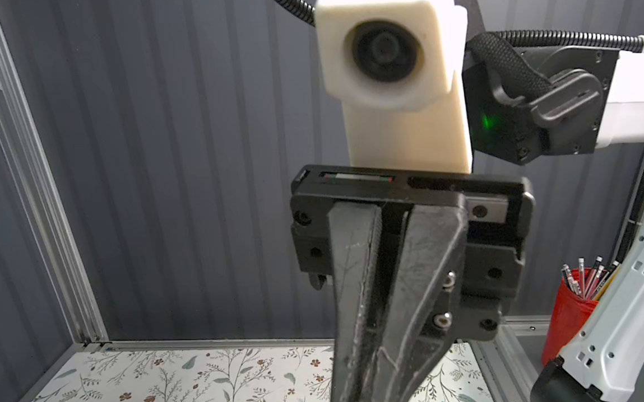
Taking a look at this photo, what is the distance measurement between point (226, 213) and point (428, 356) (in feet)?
1.85

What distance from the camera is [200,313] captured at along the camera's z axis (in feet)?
2.42

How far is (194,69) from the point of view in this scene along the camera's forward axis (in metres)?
0.60

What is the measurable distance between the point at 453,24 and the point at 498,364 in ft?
2.05

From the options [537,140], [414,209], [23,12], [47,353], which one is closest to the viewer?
[414,209]

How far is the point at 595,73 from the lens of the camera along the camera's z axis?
0.21 meters

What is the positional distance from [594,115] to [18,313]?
78.7 cm

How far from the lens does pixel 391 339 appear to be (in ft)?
0.37

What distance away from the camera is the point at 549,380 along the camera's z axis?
15.02 inches

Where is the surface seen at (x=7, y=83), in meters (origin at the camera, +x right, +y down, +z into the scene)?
(-0.442, -0.150, 0.613)

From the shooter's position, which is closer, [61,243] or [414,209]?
[414,209]

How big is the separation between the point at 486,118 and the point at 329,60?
144 millimetres

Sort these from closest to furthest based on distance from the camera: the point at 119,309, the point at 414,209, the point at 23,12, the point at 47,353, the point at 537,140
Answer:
the point at 414,209 → the point at 537,140 → the point at 23,12 → the point at 47,353 → the point at 119,309

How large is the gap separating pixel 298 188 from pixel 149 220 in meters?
0.59

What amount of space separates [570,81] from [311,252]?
0.551ft

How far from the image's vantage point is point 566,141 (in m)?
0.21

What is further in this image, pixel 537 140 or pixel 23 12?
pixel 23 12

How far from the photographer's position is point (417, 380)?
0.13 metres

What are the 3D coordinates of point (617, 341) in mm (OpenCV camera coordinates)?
(298, 132, 336)

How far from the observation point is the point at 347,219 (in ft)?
0.47

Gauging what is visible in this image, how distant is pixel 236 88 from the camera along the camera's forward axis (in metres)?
0.60

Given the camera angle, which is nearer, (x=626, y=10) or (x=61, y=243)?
(x=626, y=10)

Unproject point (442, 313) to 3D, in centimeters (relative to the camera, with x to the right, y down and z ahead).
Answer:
(4.9, 4.3, 14.5)
